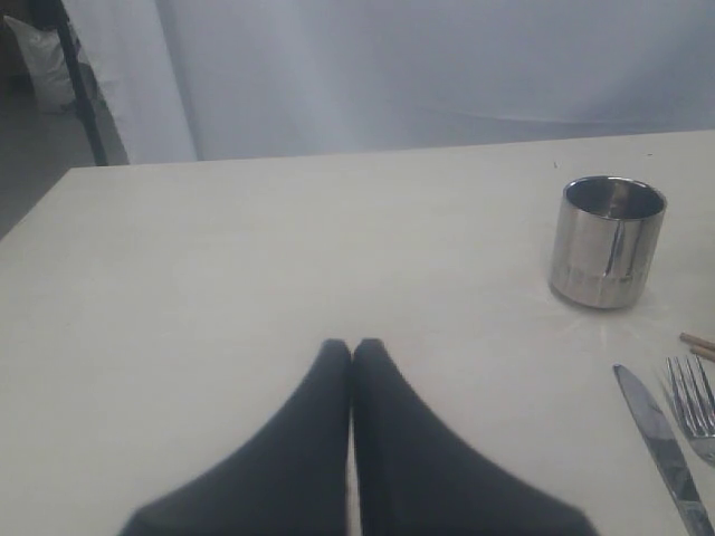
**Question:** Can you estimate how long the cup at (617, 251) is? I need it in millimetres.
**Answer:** Around 99mm, longest side.

